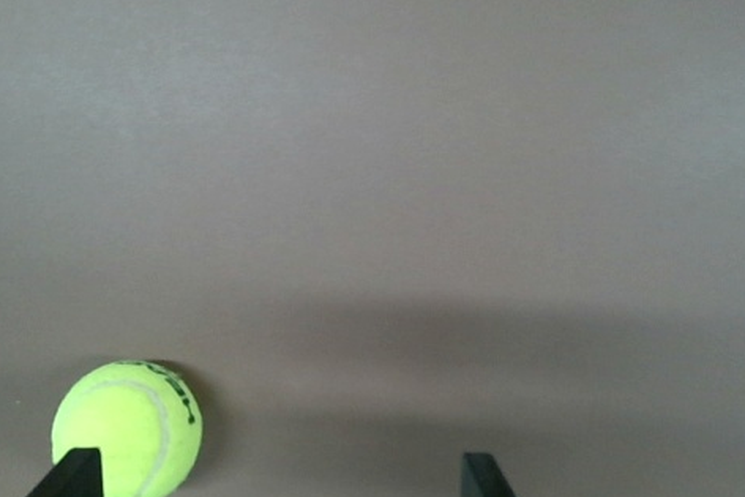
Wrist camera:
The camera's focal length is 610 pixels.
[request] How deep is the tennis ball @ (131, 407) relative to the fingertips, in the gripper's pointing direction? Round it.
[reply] About 0.11 m.
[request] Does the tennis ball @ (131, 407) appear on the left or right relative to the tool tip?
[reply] Left.
